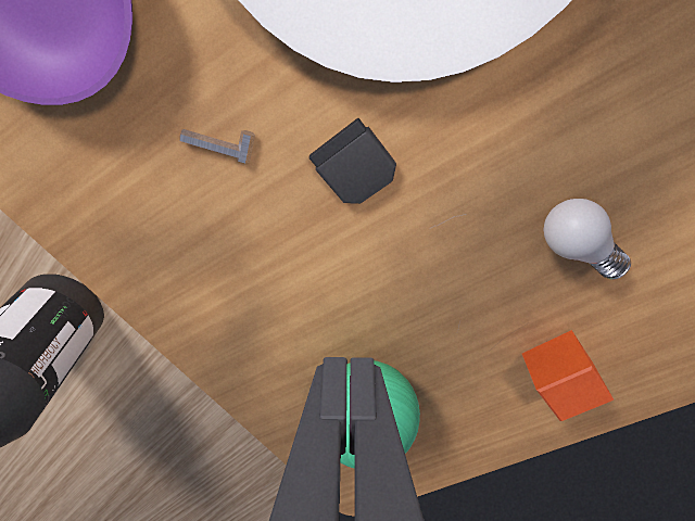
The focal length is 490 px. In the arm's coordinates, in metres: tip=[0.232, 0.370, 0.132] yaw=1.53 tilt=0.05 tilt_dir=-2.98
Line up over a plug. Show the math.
Plug: pixel (354, 163)
Going straight down, the gripper lands at: (354, 155)
Gap right in the image ≈ 0.000 m
Gap up in the image ≈ -0.004 m
Image right, in the arm's axes = (cos(yaw), sin(yaw)) = (cos(1.53), sin(1.53)) = (0.041, 0.999)
Image up, in the arm's axes = (-sin(yaw), cos(yaw)) = (-0.999, 0.041)
Move = gap right × image right + gap up × image up = 0.000 × (0.041, 0.999) + (-0.004) × (-0.999, 0.041) = (0.004, 0.000) m
Target = tip + move = (0.232, 0.370) + (0.004, 0.000) = (0.236, 0.370) m
Distance to move = √(0.004² + 0.000²) = 0.004 m
Lined up to begin with (within 0.02 m)? 0.004 < 0.02, so yes
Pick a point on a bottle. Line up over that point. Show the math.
Bottle: pixel (41, 346)
Going straight down, the gripper lands at: (354, 155)
Gap right in the image ≈ -0.163 m
Gap up in the image ≈ -0.093 m
Image right, in the arm's axes = (cos(yaw), sin(yaw)) = (cos(1.53), sin(1.53)) = (0.041, 0.999)
Image up, in the arm's axes = (-sin(yaw), cos(yaw)) = (-0.999, 0.041)
Move = gap right × image right + gap up × image up = -0.163 × (0.041, 0.999) + (-0.093) × (-0.999, 0.041) = (0.086, -0.167) m
Target = tip + move = (0.232, 0.370) + (0.086, -0.167) = (0.318, 0.203) m
Distance to move = √(0.086² + (-0.167)²) = 0.188 m
Lined up to begin with (within 0.02 m)? 0.188 ≥ 0.02, so no
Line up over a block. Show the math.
Block: pixel (566, 377)
Going straight down, the gripper lands at: (354, 155)
Gap right in the image ≈ 0.128 m
Gap up in the image ≈ -0.126 m
Image right, in the arm's axes = (cos(yaw), sin(yaw)) = (cos(1.53), sin(1.53)) = (0.041, 0.999)
Image up, in the arm's axes = (-sin(yaw), cos(yaw)) = (-0.999, 0.041)
Move = gap right × image right + gap up × image up = 0.128 × (0.041, 0.999) + (-0.126) × (-0.999, 0.041) = (0.131, 0.123) m
Target = tip + move = (0.232, 0.370) + (0.131, 0.123) = (0.363, 0.493) m
Distance to move = √(0.131² + 0.123²) = 0.180 m
Lined up to begin with (within 0.02 m)? 0.180 ≥ 0.02, so no
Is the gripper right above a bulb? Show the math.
Bulb: pixel (585, 237)
Going straight down, the gripper lands at: (354, 155)
Gap right in the image ≈ 0.115 m
Gap up in the image ≈ -0.031 m
Image right, in the arm's axes = (cos(yaw), sin(yaw)) = (cos(1.53), sin(1.53)) = (0.041, 0.999)
Image up, in the arm's axes = (-sin(yaw), cos(yaw)) = (-0.999, 0.041)
Move = gap right × image right + gap up × image up = 0.115 × (0.041, 0.999) + (-0.031) × (-0.999, 0.041) = (0.036, 0.114) m
Target = tip + move = (0.232, 0.370) + (0.036, 0.114) = (0.268, 0.484) m
Distance to move = √(0.036² + 0.114²) = 0.120 m
Lined up (within 0.02 m)? 0.120 ≥ 0.02, so no
